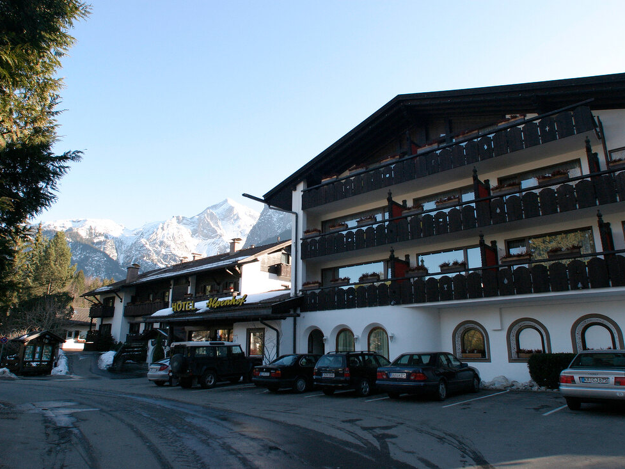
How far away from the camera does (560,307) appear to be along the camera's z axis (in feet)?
57.7

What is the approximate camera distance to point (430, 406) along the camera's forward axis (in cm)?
1273

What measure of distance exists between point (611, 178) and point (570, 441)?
11.4 metres

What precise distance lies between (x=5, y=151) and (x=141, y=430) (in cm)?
872

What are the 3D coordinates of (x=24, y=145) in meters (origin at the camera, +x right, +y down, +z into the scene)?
(-8.20, -2.53, 12.88)

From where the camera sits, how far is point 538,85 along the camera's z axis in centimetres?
1849

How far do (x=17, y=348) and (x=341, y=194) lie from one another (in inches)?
1014

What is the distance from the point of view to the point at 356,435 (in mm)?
8938

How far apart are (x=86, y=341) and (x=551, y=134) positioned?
46460mm

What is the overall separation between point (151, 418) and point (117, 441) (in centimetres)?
284

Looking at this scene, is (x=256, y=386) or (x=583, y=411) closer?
(x=583, y=411)

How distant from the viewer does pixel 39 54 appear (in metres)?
13.3

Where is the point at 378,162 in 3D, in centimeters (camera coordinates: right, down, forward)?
(359, -394, 2481)

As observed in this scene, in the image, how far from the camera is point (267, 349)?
2549 cm

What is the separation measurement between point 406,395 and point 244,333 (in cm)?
1361

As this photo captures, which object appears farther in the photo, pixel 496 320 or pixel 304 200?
pixel 304 200

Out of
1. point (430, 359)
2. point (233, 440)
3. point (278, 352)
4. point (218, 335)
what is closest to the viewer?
point (233, 440)

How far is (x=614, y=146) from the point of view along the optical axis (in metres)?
17.5

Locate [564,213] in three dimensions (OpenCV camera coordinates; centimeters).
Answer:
(936, -78, 1696)

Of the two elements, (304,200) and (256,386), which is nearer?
(256,386)

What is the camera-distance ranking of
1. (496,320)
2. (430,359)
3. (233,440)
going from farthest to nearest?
(496,320) > (430,359) > (233,440)

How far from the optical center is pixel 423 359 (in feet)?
47.1

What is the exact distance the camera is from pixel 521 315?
60.5 ft
